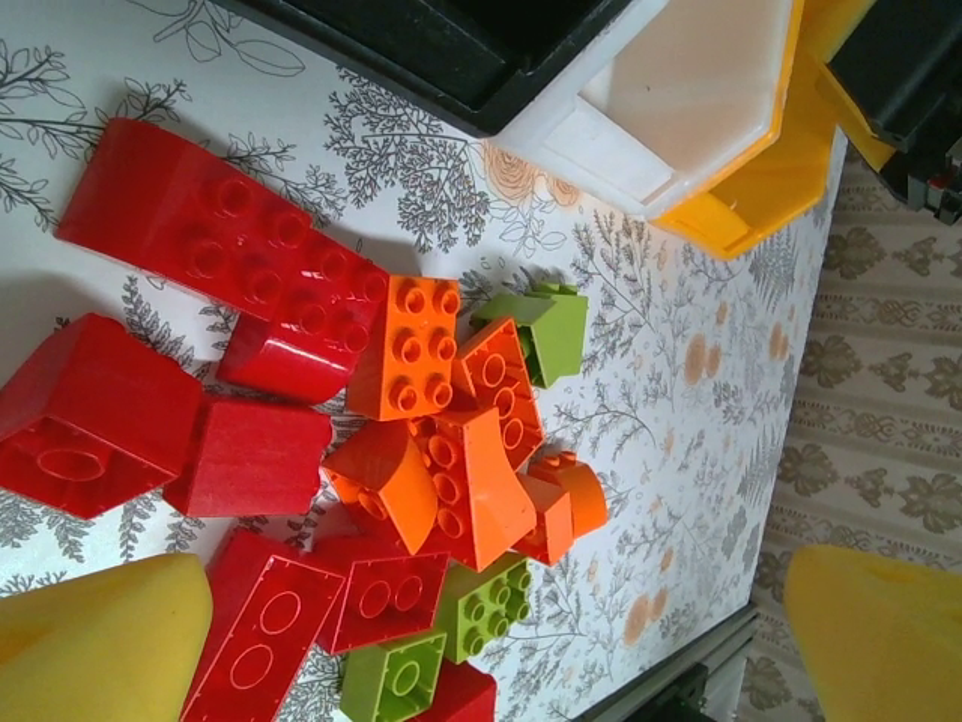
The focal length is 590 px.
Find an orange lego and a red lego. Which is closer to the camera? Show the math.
Orange lego: at (402, 376), depth ~ 19.5 cm
Red lego: at (98, 409), depth ~ 12.1 cm
Depths: 12.1 < 19.5
Closer to the camera: red lego
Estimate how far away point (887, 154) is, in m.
0.298
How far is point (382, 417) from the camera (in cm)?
19.2
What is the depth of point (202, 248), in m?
0.137
